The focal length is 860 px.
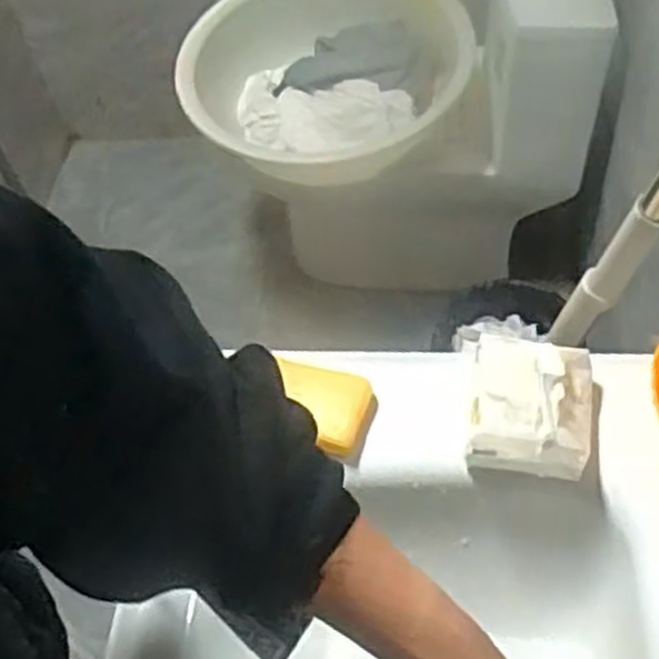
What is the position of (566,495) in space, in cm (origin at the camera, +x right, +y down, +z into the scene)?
(18.2, 12.7, 65.7)

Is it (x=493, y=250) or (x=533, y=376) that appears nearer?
(x=533, y=376)

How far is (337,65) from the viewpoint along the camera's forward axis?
140.3cm

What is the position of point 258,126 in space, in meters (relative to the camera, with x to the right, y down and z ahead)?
(-0.115, -0.331, 1.400)

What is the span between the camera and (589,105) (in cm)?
130.8

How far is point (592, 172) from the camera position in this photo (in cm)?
148.4

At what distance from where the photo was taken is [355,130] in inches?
52.40

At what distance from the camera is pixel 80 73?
75.76 inches

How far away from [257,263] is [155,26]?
0.584 meters

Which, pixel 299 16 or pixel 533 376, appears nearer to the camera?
pixel 533 376

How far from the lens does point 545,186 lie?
1.387 m

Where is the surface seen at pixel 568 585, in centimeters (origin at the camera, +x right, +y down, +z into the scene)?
(19.3, 20.6, 69.3)

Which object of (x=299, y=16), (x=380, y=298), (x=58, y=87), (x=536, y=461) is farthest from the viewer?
(x=58, y=87)

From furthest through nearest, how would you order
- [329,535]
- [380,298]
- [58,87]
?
[58,87]
[380,298]
[329,535]

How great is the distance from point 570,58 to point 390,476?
0.883 meters

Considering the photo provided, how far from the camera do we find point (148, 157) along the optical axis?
1894mm

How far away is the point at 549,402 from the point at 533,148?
0.859 metres

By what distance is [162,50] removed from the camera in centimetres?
188.4

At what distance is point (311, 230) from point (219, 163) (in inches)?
9.99

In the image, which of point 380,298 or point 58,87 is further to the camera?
point 58,87

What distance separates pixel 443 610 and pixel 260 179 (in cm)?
131.5

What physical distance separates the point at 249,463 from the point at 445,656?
0.518ft

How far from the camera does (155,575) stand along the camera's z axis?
16.43 inches
